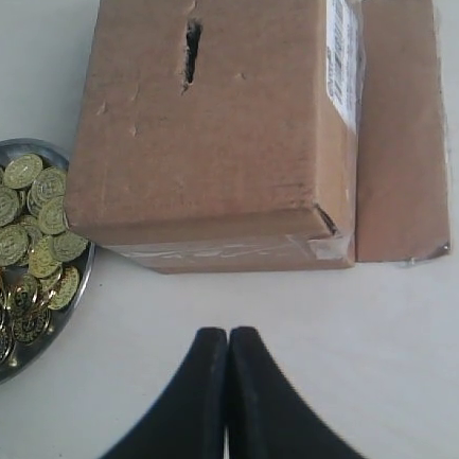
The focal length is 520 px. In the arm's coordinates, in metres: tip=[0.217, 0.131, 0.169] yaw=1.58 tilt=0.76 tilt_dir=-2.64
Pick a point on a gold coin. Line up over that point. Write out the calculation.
Gold coin: pixel (20, 173)
Going straight down, the gripper lands at: (360, 374)
Gap right in the image ~ -0.265 m
Gap up in the image ~ 0.158 m
Image right, in the arm's axes = (cos(yaw), sin(yaw)) = (cos(1.58), sin(1.58)) = (-0.009, 1.000)
Image up, in the arm's axes = (-sin(yaw), cos(yaw)) = (-1.000, -0.009)
Move = gap right * image right + gap up * image up = -0.265 * (-0.009, 1.000) + 0.158 * (-1.000, -0.009) = (-0.156, -0.266) m
Target = tip + move = (0.217, 0.131) + (-0.156, -0.266) = (0.061, -0.135) m
Distance to move = sqrt((-0.156)**2 + (-0.266)**2) = 0.308 m
Lined up already (within 0.02 m)? 0.308 >= 0.02, so no
